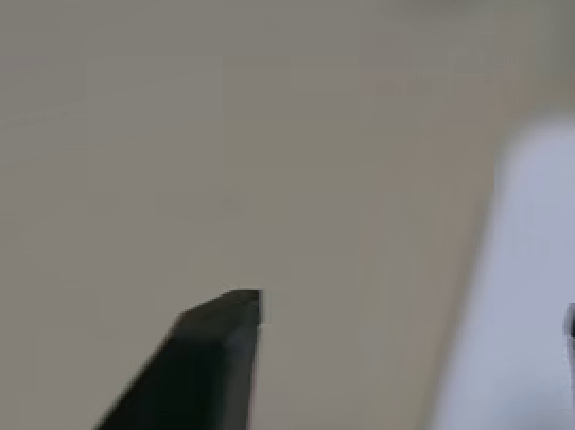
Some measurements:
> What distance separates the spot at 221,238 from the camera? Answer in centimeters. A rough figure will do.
26 cm
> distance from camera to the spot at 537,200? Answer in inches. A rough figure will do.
9 in
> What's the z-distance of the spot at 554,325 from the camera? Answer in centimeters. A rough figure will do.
20 cm
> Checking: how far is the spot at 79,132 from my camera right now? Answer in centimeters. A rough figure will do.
31 cm
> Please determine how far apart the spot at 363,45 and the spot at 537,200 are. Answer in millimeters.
100 mm
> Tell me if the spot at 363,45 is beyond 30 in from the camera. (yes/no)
no
